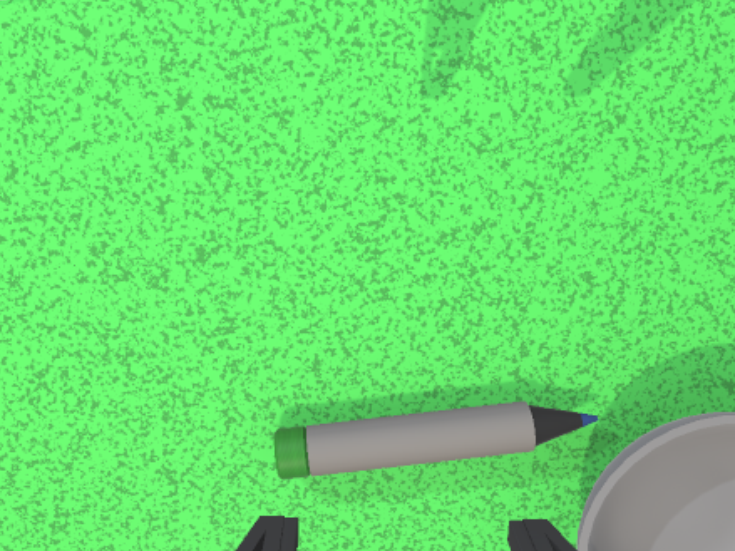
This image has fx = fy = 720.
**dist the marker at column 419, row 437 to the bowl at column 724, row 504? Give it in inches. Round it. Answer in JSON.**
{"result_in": 5}

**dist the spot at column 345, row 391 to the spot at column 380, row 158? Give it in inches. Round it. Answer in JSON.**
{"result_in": 3}

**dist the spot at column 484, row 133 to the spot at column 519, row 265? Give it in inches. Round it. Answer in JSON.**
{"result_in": 2}

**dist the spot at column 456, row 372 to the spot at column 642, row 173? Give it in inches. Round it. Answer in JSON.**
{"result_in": 3}

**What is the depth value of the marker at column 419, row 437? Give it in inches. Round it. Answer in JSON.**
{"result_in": 9}

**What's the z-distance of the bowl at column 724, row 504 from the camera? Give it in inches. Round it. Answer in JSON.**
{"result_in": 10}

